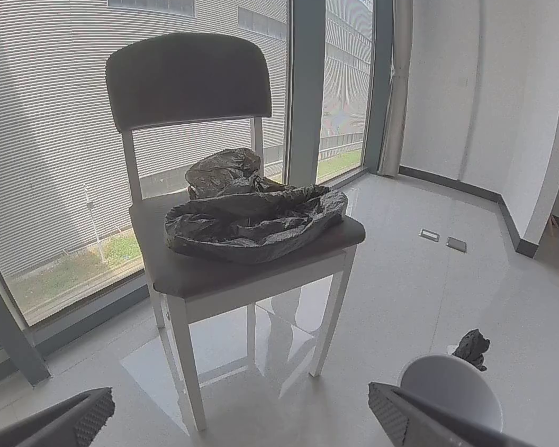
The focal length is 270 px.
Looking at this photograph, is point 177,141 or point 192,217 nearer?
point 192,217

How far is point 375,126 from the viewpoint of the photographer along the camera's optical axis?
8.650 ft

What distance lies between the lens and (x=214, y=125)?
1062mm

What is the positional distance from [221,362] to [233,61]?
2.564 ft

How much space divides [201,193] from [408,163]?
2.877m

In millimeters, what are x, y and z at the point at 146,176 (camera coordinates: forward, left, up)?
(843, 437, 164)

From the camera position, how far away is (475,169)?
2.521 m

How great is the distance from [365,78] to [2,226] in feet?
9.036

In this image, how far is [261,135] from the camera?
2.416 ft

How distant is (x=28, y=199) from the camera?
538mm

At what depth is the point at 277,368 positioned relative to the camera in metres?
0.688

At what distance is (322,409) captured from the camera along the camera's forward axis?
58.8cm

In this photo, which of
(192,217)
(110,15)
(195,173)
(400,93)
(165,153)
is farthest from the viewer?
(400,93)

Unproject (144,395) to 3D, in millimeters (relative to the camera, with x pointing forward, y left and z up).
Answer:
(549, 329, -432)

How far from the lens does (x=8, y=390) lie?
43.2cm

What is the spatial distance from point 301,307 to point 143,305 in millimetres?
555

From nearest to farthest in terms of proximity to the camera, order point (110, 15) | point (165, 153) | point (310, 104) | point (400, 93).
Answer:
point (110, 15) < point (165, 153) < point (310, 104) < point (400, 93)

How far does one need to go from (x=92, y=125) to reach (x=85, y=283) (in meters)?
0.503

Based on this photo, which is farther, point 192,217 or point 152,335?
point 152,335

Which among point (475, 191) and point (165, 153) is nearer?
point (165, 153)

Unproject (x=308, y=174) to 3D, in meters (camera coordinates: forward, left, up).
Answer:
(1.531, -0.164, 0.269)

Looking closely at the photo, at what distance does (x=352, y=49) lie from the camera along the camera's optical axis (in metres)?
1.986

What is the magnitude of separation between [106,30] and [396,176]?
2.763 m
